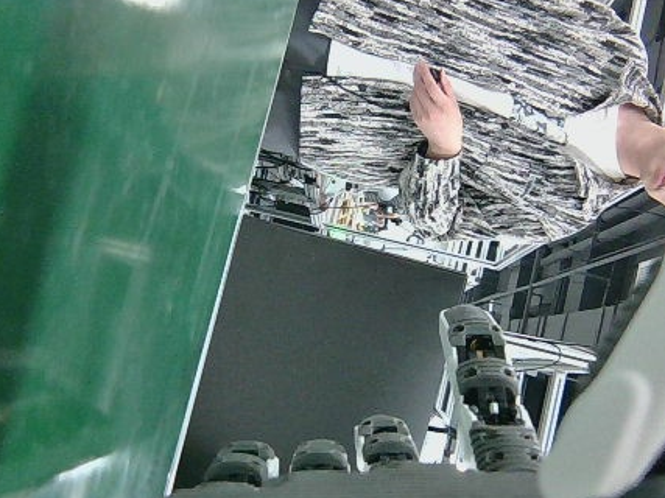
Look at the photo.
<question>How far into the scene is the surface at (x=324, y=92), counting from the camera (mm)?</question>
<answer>The camera is separated from the surface at (x=324, y=92) by 1339 millimetres.</answer>
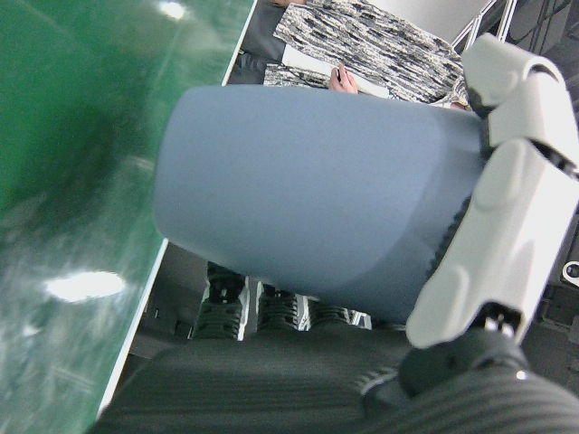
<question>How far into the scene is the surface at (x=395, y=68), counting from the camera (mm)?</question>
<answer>The camera is separated from the surface at (x=395, y=68) by 1323 millimetres.</answer>
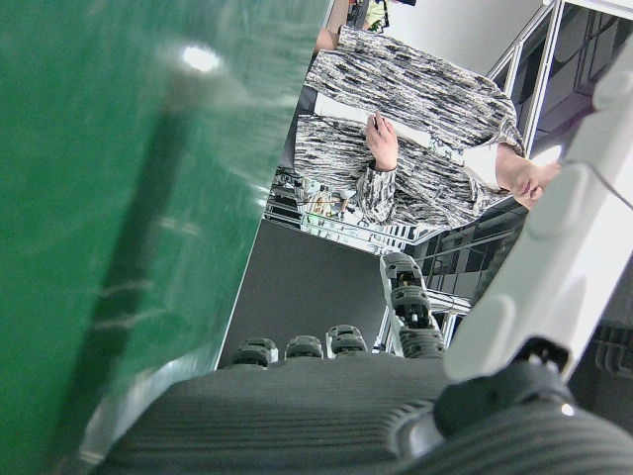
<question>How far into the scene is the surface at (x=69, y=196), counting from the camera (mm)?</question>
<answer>The camera is separated from the surface at (x=69, y=196) by 80 millimetres.</answer>
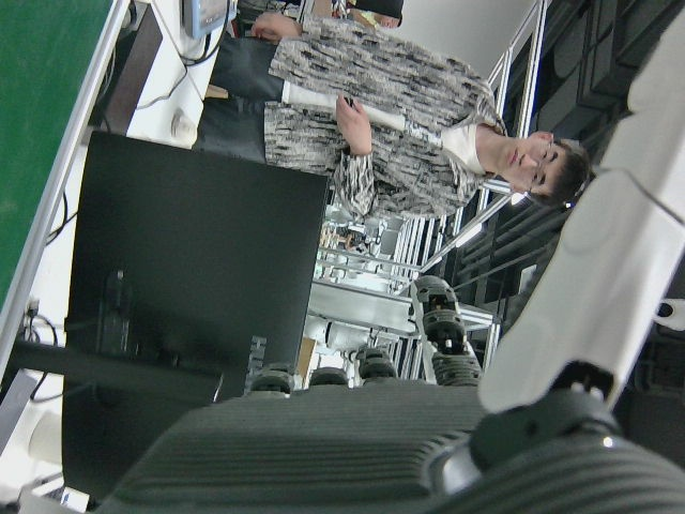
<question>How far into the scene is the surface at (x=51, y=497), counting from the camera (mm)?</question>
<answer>The camera is separated from the surface at (x=51, y=497) by 836 millimetres.</answer>
